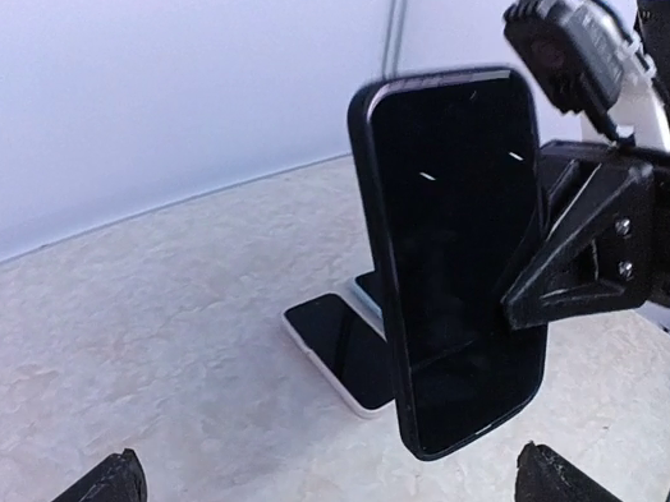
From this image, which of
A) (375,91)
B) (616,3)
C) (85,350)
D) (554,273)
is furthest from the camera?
(616,3)

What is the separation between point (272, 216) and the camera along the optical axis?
25.03 inches

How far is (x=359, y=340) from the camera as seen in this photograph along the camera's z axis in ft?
1.451

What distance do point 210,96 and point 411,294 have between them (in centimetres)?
56.6

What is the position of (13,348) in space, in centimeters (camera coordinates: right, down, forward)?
(-32.9, 9.9, 37.4)

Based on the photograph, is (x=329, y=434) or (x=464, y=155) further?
(x=329, y=434)

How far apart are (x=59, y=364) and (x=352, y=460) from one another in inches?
11.38

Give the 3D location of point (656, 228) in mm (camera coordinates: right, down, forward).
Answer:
(141, -11, 164)

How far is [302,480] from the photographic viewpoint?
0.320 meters

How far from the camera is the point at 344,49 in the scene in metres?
0.744

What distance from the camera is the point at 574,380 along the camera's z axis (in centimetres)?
43.4

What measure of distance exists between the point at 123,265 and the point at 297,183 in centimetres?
32.0

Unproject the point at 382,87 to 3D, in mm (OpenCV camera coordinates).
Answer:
(15, -49, 130)

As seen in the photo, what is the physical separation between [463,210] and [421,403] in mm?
73

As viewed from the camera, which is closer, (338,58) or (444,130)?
(444,130)

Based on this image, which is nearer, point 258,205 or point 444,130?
point 444,130

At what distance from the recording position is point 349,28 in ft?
2.383

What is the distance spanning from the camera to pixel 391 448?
0.353m

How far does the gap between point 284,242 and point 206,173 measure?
19.7cm

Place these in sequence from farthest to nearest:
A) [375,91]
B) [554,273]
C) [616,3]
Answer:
[616,3]
[554,273]
[375,91]

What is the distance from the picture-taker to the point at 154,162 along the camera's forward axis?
60.7 centimetres

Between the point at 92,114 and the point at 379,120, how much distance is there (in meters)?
0.516

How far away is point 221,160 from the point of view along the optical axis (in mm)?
690
